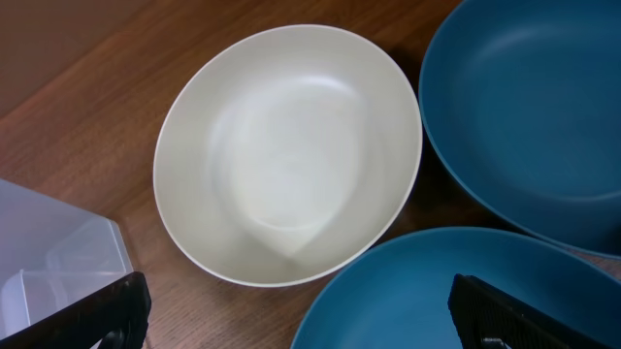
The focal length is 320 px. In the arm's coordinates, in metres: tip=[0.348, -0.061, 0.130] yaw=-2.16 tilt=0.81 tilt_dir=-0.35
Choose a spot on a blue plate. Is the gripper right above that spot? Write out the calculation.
Blue plate: at (380, 308)
Where the gripper would land: (350, 288)
Offset right in the image ≈ 0.016 m
Offset up in the image ≈ -0.012 m
Image right, in the arm's axes = (cos(yaw), sin(yaw)) = (cos(-2.16), sin(-2.16)) = (-0.556, -0.831)
Image up, in the arm's axes = (-sin(yaw), cos(yaw)) = (0.831, -0.556)
Move = offset right · image right + offset up · image up = 0.016 · (-0.556, -0.831) + (-0.012) · (0.831, -0.556) = (-0.019, -0.007) m
Goal = tip + move = (0.348, -0.061) + (-0.019, -0.007) = (0.329, -0.068) m
Length of the move = √((-0.019)² + (-0.007)²) = 0.02025 m
Lined up (within 0.02 m)? 0.02025 ≥ 0.02, so no
